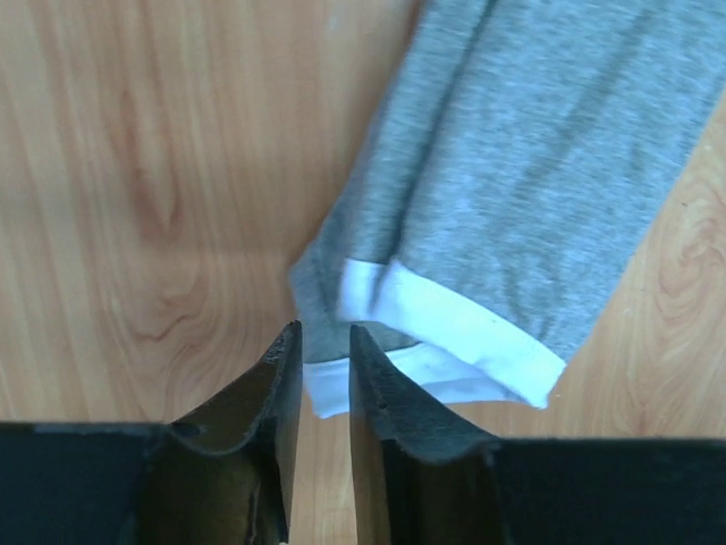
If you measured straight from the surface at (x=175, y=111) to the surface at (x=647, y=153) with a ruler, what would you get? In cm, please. Approximately 14.6 cm.
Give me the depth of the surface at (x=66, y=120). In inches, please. Approximately 6.1 in.
